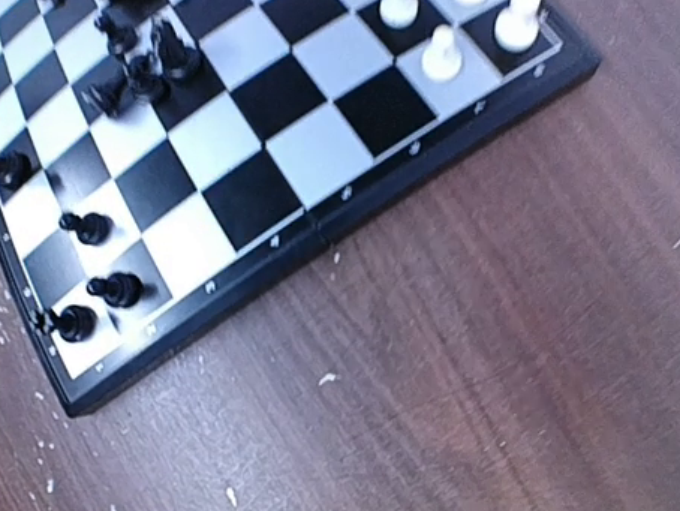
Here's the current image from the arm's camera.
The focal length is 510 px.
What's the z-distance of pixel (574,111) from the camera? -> 20.2cm
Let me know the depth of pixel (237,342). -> 20.9cm
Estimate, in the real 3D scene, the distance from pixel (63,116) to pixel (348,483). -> 21.5cm
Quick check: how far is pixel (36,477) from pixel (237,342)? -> 13.9cm
